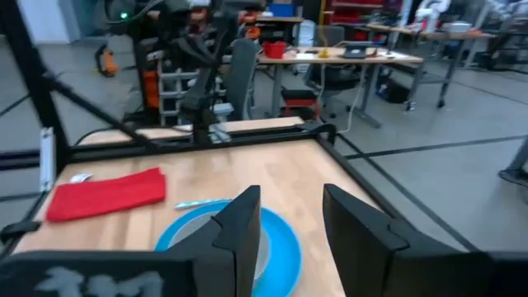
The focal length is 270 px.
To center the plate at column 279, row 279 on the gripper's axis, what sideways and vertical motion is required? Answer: 1.1 cm right and 29.2 cm down
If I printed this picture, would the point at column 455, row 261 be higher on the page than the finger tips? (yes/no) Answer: no
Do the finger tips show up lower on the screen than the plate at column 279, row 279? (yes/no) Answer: no
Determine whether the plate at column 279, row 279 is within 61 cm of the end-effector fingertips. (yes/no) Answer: yes
